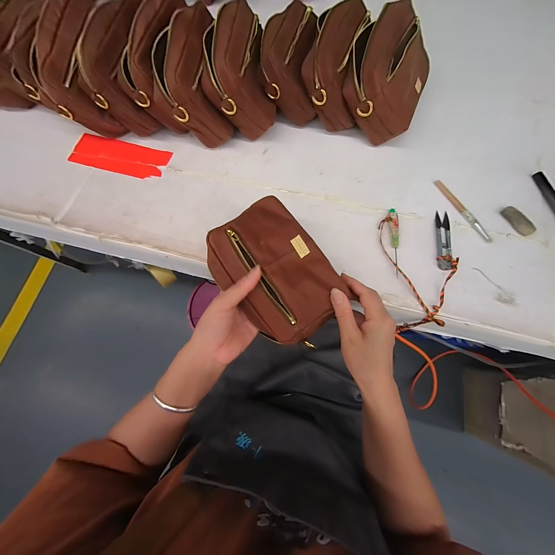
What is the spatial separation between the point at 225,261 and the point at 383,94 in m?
0.346

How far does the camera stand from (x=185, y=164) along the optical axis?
435mm

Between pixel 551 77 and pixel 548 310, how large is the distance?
629 mm

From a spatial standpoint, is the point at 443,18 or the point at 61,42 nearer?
the point at 61,42

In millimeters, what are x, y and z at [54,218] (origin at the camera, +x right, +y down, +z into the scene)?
(-380, -100, 400)

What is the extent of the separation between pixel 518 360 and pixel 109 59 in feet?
3.643

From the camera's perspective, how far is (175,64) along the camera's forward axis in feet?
1.131

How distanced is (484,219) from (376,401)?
1.174ft

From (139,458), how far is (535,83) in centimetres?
106.8

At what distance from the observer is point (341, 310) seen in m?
0.284

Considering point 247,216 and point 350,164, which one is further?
point 350,164

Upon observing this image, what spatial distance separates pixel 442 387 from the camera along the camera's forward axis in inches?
42.40

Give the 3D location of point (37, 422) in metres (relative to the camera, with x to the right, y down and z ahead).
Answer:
(-1.269, 0.769, 1.245)

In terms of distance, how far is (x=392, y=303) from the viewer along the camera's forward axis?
34.0 cm

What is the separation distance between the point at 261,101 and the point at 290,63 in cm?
7.5

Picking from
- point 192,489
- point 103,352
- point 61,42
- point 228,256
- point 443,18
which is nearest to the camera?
point 192,489

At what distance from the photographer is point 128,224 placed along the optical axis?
39.8cm

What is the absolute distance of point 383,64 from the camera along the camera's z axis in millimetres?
350

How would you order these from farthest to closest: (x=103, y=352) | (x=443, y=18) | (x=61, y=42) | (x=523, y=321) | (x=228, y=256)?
(x=103, y=352)
(x=443, y=18)
(x=61, y=42)
(x=523, y=321)
(x=228, y=256)

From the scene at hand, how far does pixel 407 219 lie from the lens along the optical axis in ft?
1.285

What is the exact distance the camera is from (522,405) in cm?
71.3

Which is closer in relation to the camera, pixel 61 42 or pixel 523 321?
pixel 523 321

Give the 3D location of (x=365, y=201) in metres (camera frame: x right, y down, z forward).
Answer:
(0.150, -0.130, 0.400)
